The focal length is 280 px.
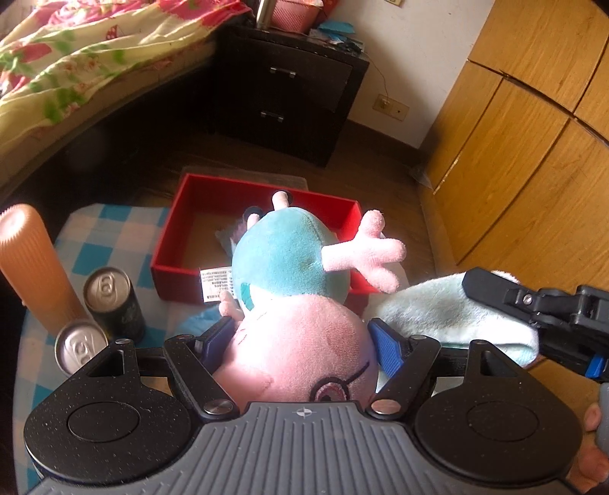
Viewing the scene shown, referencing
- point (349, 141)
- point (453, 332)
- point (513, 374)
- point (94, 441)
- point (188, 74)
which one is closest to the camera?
point (94, 441)

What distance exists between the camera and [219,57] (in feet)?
2.704

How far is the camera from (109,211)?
387 millimetres

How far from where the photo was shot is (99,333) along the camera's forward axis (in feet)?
0.602

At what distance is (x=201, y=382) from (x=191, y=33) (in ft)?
3.097

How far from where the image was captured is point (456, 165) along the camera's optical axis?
0.920 metres

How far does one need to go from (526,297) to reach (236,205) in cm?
41.3

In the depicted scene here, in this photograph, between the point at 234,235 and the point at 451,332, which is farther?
the point at 234,235

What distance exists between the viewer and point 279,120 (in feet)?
3.271

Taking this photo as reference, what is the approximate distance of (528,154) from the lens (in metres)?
0.539

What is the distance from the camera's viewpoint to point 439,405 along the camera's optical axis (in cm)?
5.8

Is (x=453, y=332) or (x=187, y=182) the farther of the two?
(x=187, y=182)

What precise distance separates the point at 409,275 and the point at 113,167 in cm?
93.5

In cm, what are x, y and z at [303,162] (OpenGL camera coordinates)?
(0.0, 38.8, -111.5)

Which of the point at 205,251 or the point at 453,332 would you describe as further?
the point at 205,251

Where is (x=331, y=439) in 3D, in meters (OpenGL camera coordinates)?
(0.006, -0.038, -0.051)

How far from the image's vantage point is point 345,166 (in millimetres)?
1191

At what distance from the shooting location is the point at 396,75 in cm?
109.4

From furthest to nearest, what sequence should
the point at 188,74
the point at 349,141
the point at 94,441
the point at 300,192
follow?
the point at 349,141
the point at 188,74
the point at 300,192
the point at 94,441

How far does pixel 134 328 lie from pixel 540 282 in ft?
2.301

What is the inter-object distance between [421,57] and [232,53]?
84.7 centimetres

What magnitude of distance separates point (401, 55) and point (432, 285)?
1.333 meters

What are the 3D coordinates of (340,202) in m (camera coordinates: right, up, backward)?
(0.059, 0.091, -0.460)
